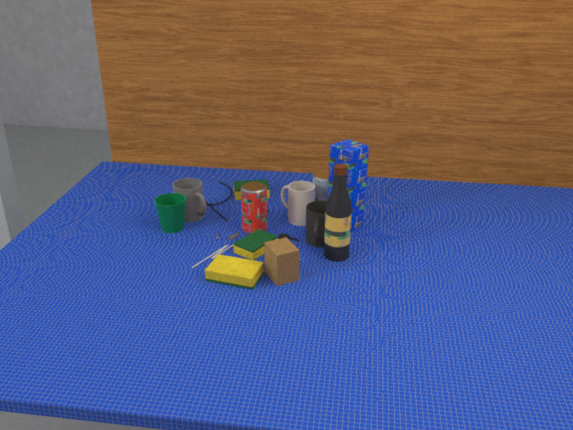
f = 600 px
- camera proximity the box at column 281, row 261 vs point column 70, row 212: box at column 281, row 261
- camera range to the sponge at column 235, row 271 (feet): 4.3
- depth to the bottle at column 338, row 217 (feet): 4.5
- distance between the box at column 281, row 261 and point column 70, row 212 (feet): 2.3
